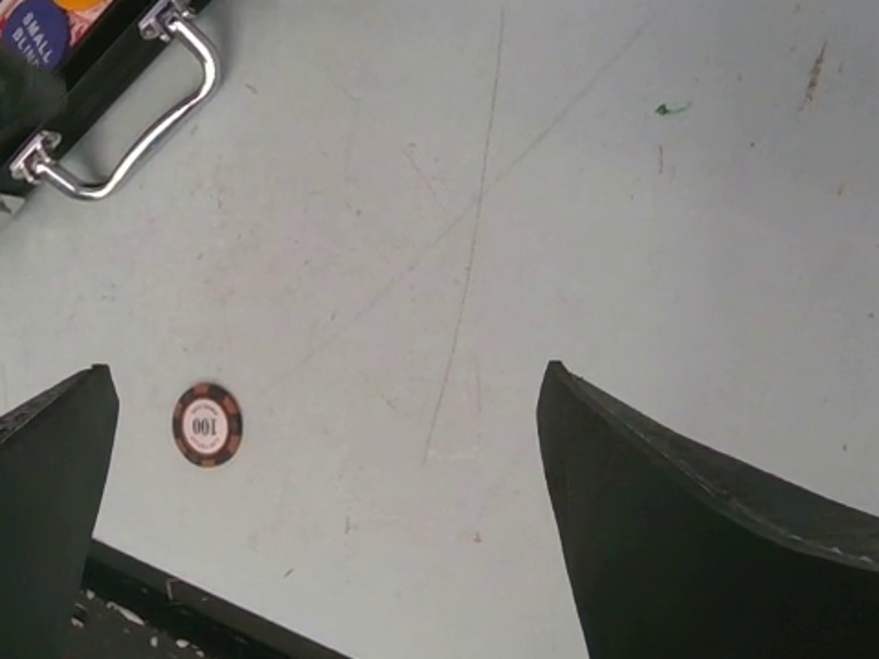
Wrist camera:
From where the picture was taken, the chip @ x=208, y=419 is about 38.3 cm away.
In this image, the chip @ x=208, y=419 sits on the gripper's left.
